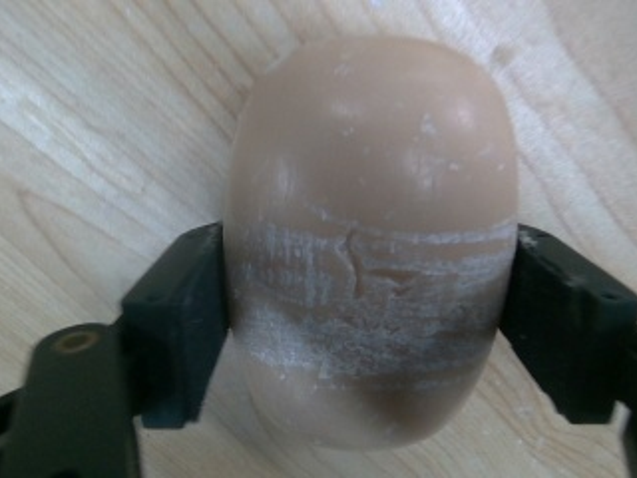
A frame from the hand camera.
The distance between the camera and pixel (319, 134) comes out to 68 millimeters.
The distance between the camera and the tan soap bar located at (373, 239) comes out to 70 millimeters.
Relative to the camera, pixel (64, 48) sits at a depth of 91 millimeters.
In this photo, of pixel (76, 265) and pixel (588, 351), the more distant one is pixel (76, 265).
